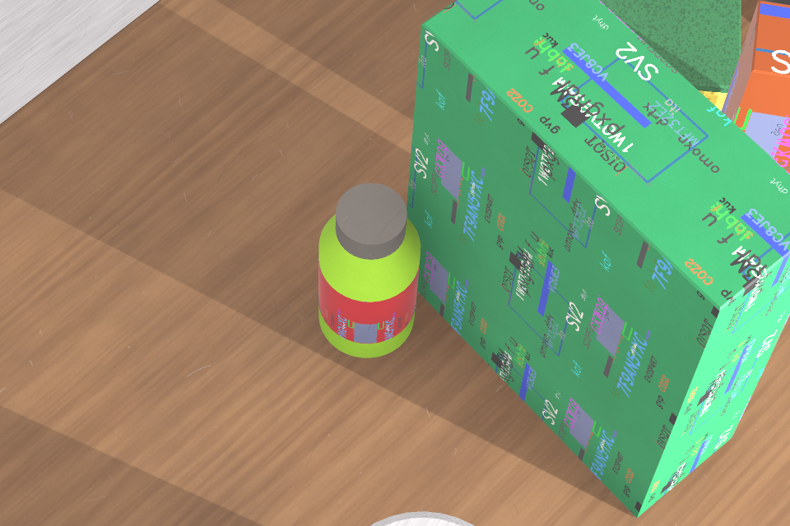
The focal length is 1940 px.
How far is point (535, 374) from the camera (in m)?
0.846
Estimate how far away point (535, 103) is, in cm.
71.4
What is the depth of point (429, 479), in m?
0.857
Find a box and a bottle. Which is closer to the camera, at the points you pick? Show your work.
Box: at (597, 233), depth ≈ 71.6 cm
Bottle: at (368, 272), depth ≈ 82.2 cm
Compare the depths: 71.6 < 82.2
Answer: box
